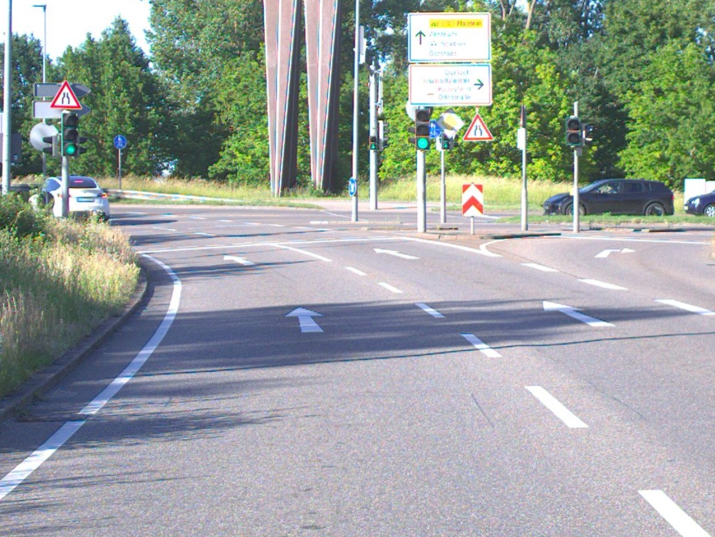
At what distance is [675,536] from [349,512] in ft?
5.38

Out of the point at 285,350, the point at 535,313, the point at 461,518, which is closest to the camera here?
the point at 461,518

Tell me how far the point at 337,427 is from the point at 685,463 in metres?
2.75

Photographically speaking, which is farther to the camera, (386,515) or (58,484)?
(58,484)

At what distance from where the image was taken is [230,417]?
1478 cm

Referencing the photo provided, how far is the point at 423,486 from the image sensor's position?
11240mm

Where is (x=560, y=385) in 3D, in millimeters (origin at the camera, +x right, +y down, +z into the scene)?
(1533, 877, 16696)

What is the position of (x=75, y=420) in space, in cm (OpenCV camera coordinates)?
(-185, 99, 1458)

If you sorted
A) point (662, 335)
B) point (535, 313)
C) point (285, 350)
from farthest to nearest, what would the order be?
point (535, 313)
point (662, 335)
point (285, 350)

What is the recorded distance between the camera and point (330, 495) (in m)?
11.0

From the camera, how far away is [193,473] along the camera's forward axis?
1184 cm

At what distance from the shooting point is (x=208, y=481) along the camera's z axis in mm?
11606

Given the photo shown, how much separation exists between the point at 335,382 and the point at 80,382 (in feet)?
6.77

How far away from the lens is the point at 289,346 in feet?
69.4

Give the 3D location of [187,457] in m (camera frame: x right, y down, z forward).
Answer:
(-0.97, 1.07, 12.67)

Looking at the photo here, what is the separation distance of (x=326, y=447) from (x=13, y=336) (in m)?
4.08

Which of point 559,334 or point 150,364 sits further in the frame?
point 559,334

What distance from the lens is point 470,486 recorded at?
11.3 m

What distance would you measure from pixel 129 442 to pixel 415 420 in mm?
2061

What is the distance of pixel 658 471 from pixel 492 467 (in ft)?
3.03

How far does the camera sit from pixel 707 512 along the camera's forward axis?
1034 centimetres

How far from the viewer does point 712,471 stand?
11.7m

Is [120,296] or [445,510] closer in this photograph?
[445,510]
